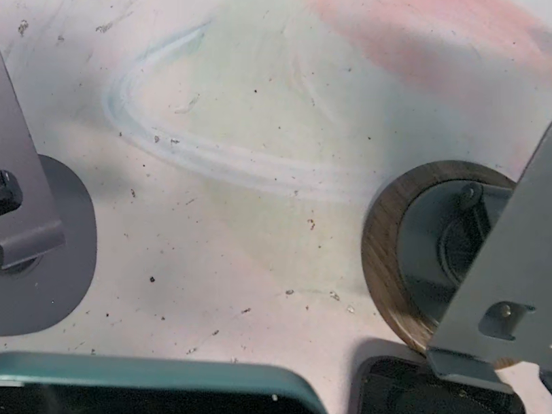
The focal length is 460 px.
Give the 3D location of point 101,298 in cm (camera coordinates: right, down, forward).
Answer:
(-8.0, 4.0, 19.6)

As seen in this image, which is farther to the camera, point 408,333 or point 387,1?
point 387,1

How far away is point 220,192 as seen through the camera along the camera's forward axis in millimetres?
228

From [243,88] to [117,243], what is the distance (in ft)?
0.33

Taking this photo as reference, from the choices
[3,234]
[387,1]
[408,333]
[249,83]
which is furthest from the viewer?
[387,1]

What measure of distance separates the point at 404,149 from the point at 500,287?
0.317 ft

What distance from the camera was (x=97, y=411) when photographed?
70mm

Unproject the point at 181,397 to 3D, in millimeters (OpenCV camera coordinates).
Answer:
(-16, 30, 74)

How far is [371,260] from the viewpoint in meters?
0.24

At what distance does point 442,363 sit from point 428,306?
0.04 metres

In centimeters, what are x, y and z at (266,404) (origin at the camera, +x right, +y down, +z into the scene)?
(-0.2, 3.2, 7.8)

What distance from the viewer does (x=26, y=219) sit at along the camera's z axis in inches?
5.40

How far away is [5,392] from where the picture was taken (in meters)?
0.07

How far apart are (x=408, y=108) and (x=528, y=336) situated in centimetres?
12.2

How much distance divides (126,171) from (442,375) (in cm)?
15.5

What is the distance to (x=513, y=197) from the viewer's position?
0.17 meters

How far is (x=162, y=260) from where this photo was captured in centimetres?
21.0

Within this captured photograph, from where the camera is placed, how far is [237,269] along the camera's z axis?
0.22 meters

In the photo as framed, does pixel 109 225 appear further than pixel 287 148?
No

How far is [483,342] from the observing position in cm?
19.6

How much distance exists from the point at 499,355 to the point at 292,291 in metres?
0.08

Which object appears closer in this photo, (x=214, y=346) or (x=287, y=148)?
(x=214, y=346)

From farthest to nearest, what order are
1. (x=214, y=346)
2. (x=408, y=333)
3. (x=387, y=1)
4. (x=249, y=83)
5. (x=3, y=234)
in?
(x=387, y=1) → (x=249, y=83) → (x=408, y=333) → (x=214, y=346) → (x=3, y=234)
